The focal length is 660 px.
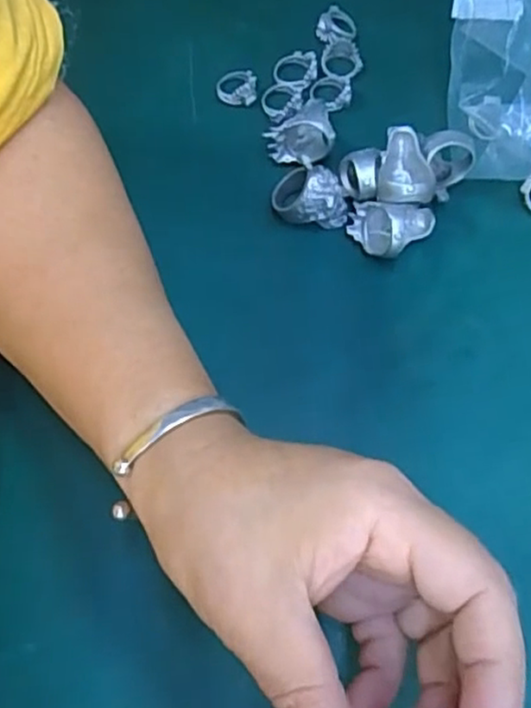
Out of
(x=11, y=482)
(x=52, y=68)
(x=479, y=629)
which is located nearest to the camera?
(x=479, y=629)

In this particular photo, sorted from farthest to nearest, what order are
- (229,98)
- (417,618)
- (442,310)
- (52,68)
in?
(229,98) > (442,310) > (52,68) > (417,618)

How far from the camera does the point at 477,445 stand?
0.926 feet

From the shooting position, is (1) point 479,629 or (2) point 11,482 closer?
(1) point 479,629

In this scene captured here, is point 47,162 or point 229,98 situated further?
point 229,98

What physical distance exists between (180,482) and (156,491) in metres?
0.01

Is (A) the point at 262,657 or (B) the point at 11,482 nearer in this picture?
(A) the point at 262,657

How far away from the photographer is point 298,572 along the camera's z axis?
17.8 cm

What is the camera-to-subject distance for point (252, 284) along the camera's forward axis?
0.30 meters

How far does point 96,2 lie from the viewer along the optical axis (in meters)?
0.39

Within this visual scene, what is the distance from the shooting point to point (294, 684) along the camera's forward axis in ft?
0.57

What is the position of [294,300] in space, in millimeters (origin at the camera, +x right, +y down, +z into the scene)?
(14, -25, 302)

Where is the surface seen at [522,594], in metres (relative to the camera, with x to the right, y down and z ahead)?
(0.103, 0.096, 0.262)

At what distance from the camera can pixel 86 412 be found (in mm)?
219

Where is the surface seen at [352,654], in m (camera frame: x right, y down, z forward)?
(0.030, 0.102, 0.223)

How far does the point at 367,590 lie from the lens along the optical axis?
0.677 feet

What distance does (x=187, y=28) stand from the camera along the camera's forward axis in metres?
0.38

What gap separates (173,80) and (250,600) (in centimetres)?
29.2

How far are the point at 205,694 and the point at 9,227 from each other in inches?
7.37

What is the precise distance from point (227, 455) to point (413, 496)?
0.06 m

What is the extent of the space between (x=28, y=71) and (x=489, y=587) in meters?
0.22

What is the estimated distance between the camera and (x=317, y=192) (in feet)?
0.99

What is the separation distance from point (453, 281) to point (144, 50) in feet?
0.72
